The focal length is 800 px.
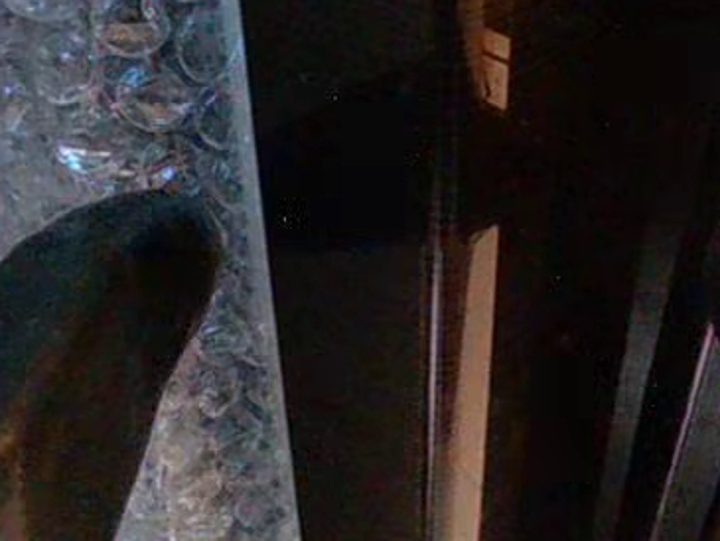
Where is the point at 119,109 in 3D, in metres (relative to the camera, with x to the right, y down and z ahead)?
(-0.031, -0.021, 0.102)

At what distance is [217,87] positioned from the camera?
0.100 m

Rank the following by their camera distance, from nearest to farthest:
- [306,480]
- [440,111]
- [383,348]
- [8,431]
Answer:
[8,431]
[440,111]
[383,348]
[306,480]

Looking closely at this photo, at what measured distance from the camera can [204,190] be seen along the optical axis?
109 millimetres

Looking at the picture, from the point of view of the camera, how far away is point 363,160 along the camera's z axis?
0.291 feet

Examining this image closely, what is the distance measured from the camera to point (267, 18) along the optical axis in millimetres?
83

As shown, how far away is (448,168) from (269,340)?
0.132ft

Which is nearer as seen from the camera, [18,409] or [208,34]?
[18,409]

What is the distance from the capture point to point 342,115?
0.086 m

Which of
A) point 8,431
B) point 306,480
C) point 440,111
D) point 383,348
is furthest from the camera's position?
point 306,480

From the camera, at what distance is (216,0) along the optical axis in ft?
0.304

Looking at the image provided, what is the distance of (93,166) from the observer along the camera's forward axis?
0.354 ft

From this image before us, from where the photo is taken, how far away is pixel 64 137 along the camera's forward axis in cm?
10.7

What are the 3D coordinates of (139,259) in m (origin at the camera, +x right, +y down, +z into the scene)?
(-0.022, -0.001, 0.080)

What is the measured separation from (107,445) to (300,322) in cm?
3.5

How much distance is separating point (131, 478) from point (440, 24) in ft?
0.180

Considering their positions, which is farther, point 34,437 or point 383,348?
point 383,348

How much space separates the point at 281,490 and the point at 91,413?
0.078 metres

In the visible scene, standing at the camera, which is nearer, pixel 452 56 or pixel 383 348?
pixel 452 56

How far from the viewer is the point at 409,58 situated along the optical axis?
0.080m

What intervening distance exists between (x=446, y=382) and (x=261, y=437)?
0.146 ft

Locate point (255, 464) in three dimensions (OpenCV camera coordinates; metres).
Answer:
(-0.018, 0.033, 0.142)
